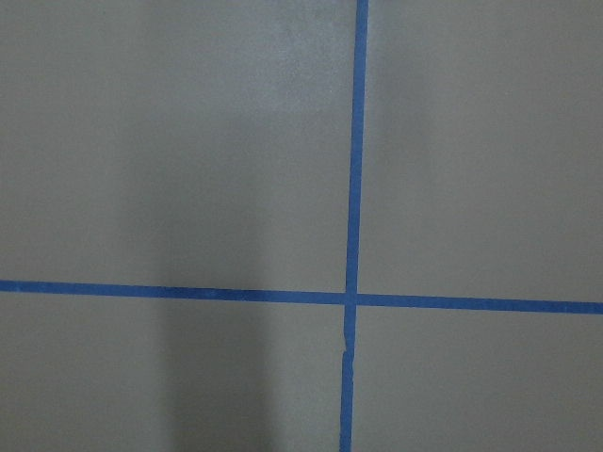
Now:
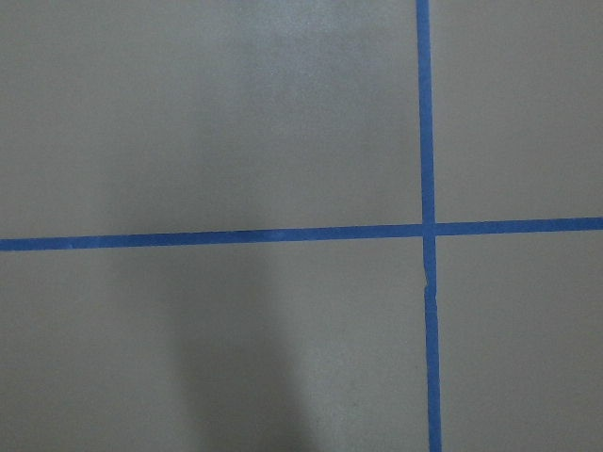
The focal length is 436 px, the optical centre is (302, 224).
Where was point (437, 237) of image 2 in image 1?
[356, 306]
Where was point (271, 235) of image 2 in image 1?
[205, 293]
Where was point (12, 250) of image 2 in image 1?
out of view
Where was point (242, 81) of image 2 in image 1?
[190, 149]
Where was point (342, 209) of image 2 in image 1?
[272, 274]
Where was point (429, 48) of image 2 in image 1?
[361, 133]
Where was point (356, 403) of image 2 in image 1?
out of view
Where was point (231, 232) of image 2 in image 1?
[168, 287]
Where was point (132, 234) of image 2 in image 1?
[77, 282]
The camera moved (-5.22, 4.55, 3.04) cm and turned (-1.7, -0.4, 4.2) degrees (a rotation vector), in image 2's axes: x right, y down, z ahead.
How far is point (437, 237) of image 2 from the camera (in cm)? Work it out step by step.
Same point in image 1: (356, 306)
Lens distortion: small
Corrected for the turn = (356, 306) rotated by (1.7, 0.4, -4.2) degrees = (364, 288)
Shift in x = 364 - 437 = -73 px
Pixels from centre = 364 - 302 = 62 px
Depth = (focal length × move right - pixels from centre × move ahead) / shift = (436 × (-5.22) - 62 × 3.04) / (-73) = (-2275.92 - 188.48) / (-73) = -2464.4 / (-73) = 33.8 cm
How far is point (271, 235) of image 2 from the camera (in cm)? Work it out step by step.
Same point in image 1: (205, 293)
Lens distortion: small
Corrected for the turn = (205, 293) rotated by (1.7, 0.4, -4.2) degrees = (213, 286)
Shift in x = 213 - 271 = -58 px
Pixels from centre = 213 - 302 = -89 px
Depth = (focal length × move right - pixels from centre × move ahead) / shift = (436 × (-5.22) - (-89) × 3.04) / (-58) = (-2275.92 - (-270.56)) / (-58) = -2005.36 / (-58) = 34.6 cm
